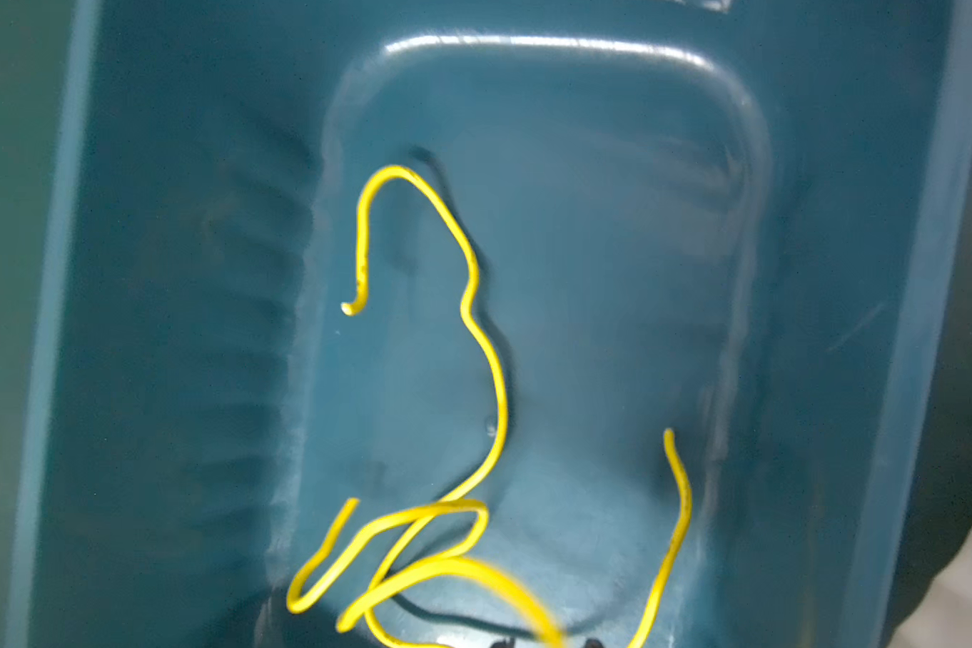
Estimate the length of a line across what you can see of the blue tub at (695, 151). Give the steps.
True size ≈ 16.3 cm
Edges: (30, 408), (922, 408)
Apparent size = 922 - 30 = 892 px
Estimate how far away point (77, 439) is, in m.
0.11
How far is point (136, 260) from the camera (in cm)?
11.0
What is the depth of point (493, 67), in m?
0.14
